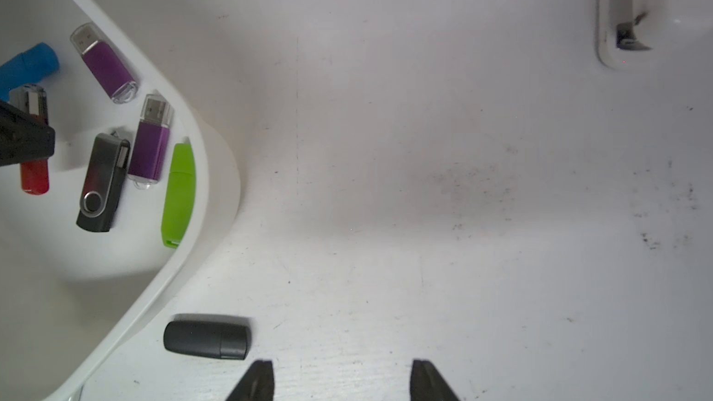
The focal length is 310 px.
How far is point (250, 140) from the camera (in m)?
0.189
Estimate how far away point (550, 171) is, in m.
0.177
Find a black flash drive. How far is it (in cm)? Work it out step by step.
Pixel: (107, 165)
Opposite edges: (92, 231), (115, 136)
Size in pixels = sqrt((115 - 92)^2 + (231 - 136)^2) = 98 px
True size: about 5.6 cm
Depth = focal length * true size / size in pixels = 310 * 5.6 / 98 = 17.7 cm
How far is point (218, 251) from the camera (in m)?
0.191
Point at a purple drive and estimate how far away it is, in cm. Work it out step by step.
Pixel: (101, 60)
Opposite edges: (78, 27), (130, 100)
Size in pixels = sqrt((130 - 78)^2 + (100 - 27)^2) = 90 px
True size: about 5.5 cm
Depth = focal length * true size / size in pixels = 310 * 5.5 / 90 = 18.9 cm
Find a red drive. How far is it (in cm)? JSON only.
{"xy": [27, 98], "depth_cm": 17.7}
